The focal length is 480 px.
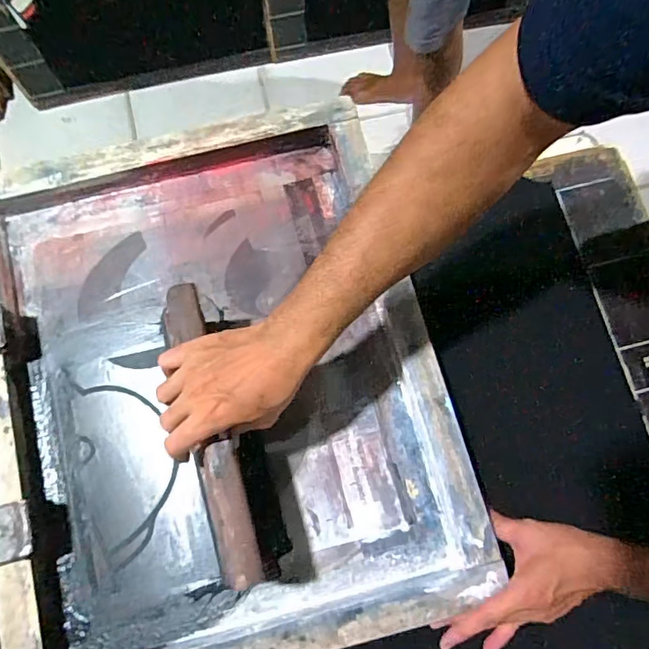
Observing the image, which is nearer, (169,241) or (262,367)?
(262,367)

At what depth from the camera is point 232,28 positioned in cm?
146.2

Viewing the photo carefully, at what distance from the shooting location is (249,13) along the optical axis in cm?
143.8

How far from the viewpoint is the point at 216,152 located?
0.582 m

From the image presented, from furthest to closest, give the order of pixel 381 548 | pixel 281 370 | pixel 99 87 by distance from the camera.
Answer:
pixel 99 87 → pixel 381 548 → pixel 281 370

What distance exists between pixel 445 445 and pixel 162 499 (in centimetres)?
29.8

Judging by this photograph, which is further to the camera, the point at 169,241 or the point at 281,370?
the point at 169,241

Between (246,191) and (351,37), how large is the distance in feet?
3.930

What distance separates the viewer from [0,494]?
0.463m

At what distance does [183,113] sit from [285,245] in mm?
1285

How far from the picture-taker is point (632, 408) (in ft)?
1.725

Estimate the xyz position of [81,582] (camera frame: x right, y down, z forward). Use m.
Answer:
(-0.246, 0.263, 0.468)

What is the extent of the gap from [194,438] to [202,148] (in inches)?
13.89

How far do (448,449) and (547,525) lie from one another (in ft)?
0.371

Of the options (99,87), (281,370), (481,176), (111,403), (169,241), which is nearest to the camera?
(481,176)

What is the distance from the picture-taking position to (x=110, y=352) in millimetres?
536

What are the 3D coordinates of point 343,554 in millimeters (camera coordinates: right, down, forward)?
(20, 235, 471)

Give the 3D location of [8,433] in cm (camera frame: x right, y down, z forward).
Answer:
(-31.9, 11.2, 48.1)

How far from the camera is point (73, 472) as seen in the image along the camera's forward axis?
497 millimetres

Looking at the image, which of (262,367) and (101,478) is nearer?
(262,367)

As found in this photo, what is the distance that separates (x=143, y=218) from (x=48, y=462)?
292 mm

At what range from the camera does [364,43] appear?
1.575 meters

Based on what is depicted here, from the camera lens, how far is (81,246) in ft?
1.887
